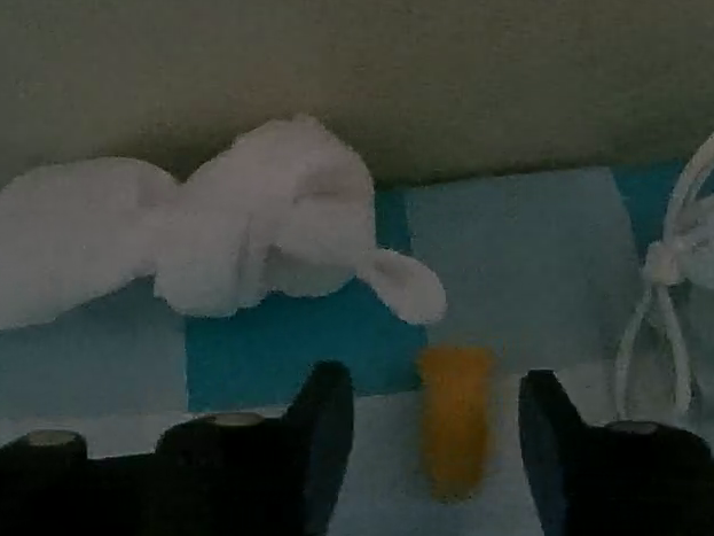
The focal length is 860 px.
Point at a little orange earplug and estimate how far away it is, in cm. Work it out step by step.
Position in the image: (456, 404)
Endpoints: (455, 347), (455, 499)
Size in the image = 499 - 347 = 152 px
True size ≈ 3.2 cm
Depth = focal length · true size / size in the image = 860 · 3.2 / 152 = 18.1 cm
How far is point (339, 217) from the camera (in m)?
0.164
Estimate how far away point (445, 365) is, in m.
0.174
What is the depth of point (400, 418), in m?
0.180
